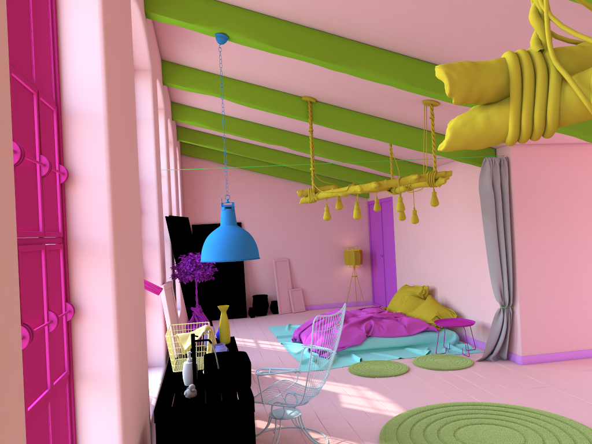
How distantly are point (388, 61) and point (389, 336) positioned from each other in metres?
4.64

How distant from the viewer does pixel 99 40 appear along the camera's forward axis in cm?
231

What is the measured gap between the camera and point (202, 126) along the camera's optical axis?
848 centimetres

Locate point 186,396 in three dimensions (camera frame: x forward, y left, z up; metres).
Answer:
(3.51, 0.75, -1.16)

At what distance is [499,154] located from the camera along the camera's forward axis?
708cm

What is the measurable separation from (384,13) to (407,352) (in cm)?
522

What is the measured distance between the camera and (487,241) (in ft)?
22.7

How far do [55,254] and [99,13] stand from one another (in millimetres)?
1100

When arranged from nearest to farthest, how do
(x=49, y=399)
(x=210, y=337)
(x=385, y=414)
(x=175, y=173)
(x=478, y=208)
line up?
(x=49, y=399) < (x=210, y=337) < (x=385, y=414) < (x=478, y=208) < (x=175, y=173)

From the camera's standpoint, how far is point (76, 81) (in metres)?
2.29

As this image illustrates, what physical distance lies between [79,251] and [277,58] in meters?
3.83

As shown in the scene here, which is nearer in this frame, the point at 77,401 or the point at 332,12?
the point at 77,401

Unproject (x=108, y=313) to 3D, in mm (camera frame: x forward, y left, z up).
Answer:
(2302, 840, -385)

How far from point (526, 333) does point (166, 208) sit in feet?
16.5

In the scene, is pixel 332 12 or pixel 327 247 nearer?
pixel 332 12

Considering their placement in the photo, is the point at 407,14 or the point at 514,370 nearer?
the point at 407,14

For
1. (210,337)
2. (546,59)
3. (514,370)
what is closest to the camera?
(546,59)

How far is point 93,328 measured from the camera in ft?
7.51

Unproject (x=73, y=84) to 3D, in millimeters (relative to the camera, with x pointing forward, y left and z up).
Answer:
(2291, 993, 640)

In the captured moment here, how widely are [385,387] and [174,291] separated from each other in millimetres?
2989

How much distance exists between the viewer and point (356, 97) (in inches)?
246

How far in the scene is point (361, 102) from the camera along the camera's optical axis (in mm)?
6395

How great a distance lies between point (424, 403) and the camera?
552 centimetres
